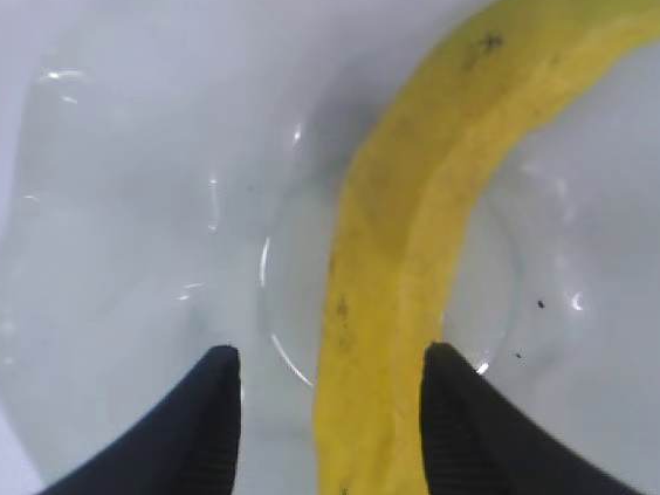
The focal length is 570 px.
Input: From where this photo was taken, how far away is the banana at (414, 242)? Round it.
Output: approximately 16 centimeters
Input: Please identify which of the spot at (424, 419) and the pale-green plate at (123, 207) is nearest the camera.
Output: the spot at (424, 419)
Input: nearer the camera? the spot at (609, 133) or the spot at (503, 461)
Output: the spot at (503, 461)
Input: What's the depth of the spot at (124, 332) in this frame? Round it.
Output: approximately 18 centimeters
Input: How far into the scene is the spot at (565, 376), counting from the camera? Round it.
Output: approximately 21 centimeters
